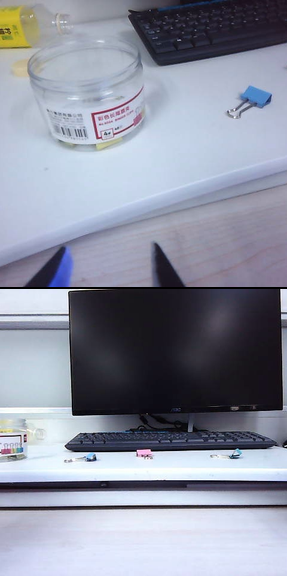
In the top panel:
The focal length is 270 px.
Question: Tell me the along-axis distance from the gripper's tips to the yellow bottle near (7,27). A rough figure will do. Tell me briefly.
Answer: 384 millimeters along the approach axis.

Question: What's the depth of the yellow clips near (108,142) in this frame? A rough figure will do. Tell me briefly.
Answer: Roughly 240 millimeters from the viewpoint.

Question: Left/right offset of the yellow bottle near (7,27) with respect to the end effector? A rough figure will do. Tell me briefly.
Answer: Estimate: 193 millimeters left.

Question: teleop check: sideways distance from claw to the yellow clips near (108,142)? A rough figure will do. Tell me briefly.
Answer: Around 17 millimeters left.

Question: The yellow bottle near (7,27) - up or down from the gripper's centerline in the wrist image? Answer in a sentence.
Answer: The answer is up.

